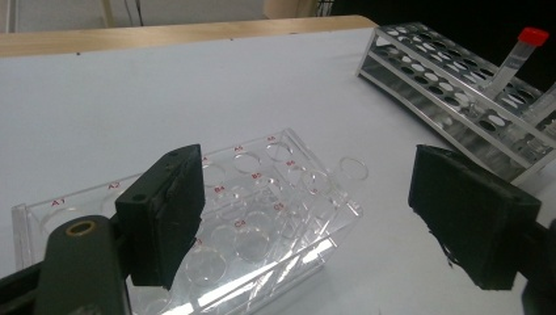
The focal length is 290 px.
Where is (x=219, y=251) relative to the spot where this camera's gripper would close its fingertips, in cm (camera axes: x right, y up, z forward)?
(-3.8, -4.3, 2.4)

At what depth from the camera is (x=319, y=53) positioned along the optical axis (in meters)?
0.453

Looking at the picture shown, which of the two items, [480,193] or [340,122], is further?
[340,122]

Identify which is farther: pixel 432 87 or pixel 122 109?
pixel 432 87

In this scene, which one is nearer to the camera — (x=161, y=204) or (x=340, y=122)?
(x=161, y=204)

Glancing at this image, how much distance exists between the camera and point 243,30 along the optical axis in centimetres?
49.7

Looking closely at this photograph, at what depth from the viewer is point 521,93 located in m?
0.323

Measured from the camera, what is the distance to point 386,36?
36.9 cm

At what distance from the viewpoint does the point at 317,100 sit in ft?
1.188

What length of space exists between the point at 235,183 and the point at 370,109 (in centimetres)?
26.3

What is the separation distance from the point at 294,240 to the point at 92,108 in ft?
0.816

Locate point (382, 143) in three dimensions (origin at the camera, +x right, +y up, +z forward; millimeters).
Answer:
(120, 16, 327)

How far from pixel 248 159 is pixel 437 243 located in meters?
0.187

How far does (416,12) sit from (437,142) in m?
0.898

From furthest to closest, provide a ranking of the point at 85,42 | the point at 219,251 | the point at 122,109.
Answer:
the point at 85,42 → the point at 122,109 → the point at 219,251

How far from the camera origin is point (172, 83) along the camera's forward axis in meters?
0.329

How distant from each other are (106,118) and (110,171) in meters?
0.068

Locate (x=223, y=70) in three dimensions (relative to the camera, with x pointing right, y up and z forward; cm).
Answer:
(-7.0, 11.3, 36.7)

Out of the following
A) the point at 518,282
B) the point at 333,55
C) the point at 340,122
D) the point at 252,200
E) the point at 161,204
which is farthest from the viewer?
the point at 333,55

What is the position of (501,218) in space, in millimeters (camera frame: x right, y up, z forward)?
(53, -14, 67)

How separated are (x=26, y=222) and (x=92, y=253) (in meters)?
0.103

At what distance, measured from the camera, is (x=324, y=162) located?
28.9cm

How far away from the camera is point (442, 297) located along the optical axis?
21.4 centimetres

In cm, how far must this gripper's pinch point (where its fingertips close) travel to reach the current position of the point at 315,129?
21.6

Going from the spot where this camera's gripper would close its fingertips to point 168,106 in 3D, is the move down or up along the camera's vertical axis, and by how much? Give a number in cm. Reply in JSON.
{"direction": "up", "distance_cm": 5.6}

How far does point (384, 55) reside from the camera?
39.4 cm

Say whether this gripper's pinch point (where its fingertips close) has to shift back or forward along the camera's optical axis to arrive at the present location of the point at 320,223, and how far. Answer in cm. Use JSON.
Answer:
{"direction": "forward", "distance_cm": 4.5}
